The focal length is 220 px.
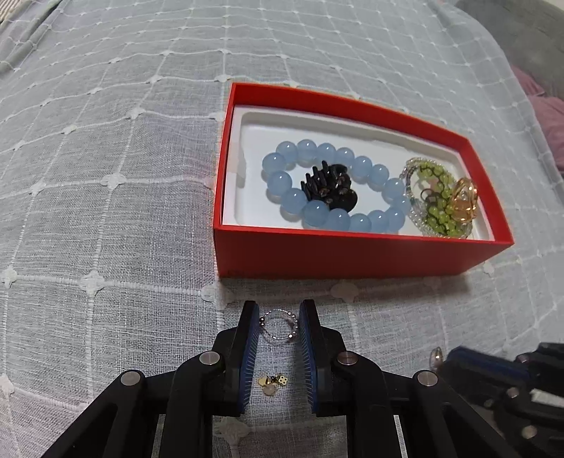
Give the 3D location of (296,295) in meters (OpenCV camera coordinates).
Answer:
(0.008, 0.032, 0.138)

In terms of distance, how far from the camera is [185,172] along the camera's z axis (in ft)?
0.517

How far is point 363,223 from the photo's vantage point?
118 mm

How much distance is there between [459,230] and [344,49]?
371mm

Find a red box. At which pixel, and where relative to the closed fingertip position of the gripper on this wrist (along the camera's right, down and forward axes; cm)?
(353,254), offset (3.2, -2.7, -1.9)

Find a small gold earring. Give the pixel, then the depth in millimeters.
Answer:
(273, 382), 114 millimeters

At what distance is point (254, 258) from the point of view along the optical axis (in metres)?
0.111

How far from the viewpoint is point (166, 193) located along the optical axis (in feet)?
0.488

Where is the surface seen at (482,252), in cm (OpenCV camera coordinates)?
(12.3, 1.0, 12.5)

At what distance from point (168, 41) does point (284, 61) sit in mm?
175

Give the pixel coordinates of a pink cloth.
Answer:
[550,116]

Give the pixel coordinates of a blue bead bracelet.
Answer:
(293, 203)

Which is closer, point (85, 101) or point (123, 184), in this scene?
point (123, 184)

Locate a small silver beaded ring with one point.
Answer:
[279, 326]

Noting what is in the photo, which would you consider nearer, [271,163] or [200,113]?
[271,163]

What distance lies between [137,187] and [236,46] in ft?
0.818

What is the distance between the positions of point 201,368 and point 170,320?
0.053 m

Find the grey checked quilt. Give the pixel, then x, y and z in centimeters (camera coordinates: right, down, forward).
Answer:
(106, 211), at (-10.9, -1.5, 13.4)

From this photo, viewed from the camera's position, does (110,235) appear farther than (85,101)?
No

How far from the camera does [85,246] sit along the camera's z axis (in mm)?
121

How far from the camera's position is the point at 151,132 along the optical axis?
170mm

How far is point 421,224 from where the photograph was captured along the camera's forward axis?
134 mm

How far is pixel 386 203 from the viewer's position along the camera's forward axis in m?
0.132
